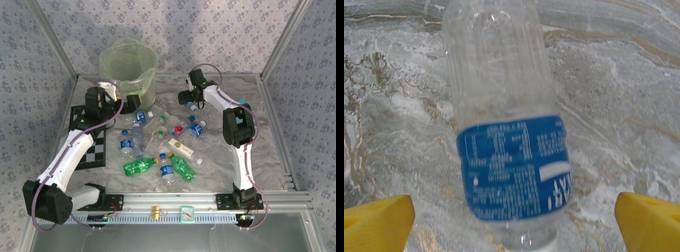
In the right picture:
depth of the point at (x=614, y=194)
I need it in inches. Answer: approximately 5.9 inches
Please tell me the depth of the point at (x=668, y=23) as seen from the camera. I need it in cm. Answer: approximately 15.7 centimeters
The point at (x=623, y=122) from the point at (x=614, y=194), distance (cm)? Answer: approximately 5.4 centimeters
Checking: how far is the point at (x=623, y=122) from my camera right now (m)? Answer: approximately 0.153 meters
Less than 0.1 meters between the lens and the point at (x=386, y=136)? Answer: no
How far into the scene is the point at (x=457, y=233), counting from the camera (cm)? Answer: approximately 15.5 centimeters
